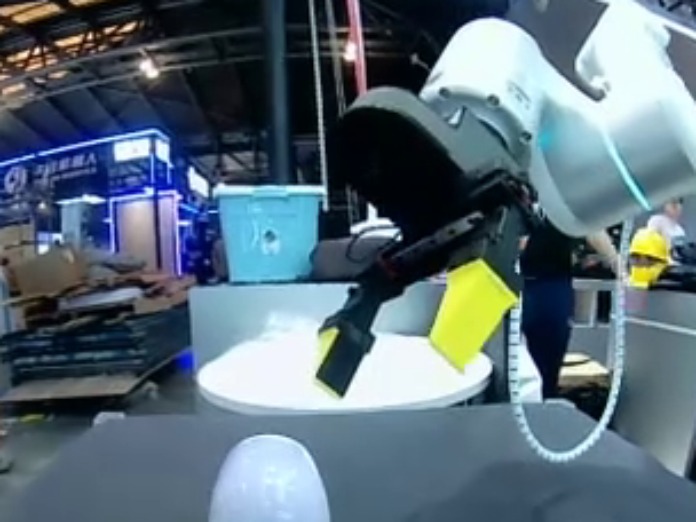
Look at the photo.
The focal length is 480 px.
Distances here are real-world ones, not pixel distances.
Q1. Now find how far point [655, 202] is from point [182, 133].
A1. 6.12 m.

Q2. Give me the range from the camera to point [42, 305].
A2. 2.71 m.

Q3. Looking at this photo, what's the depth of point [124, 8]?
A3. 4.95 m.

